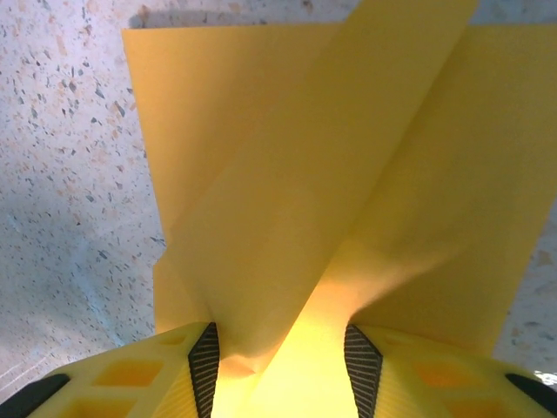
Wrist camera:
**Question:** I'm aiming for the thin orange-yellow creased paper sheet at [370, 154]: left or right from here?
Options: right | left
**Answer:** right

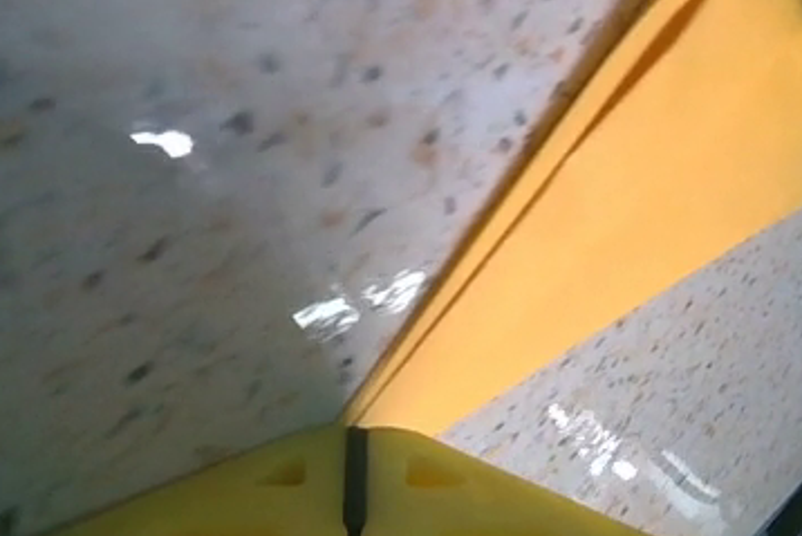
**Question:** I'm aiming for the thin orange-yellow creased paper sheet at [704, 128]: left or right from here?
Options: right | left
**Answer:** right

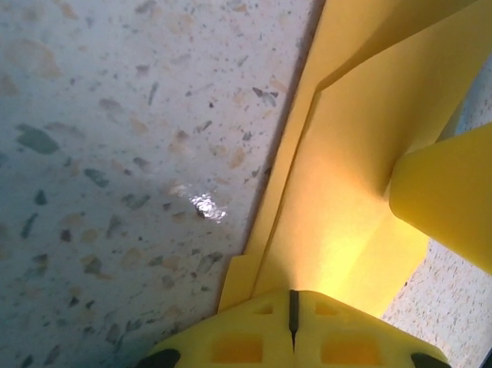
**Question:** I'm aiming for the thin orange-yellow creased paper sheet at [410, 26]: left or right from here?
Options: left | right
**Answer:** right

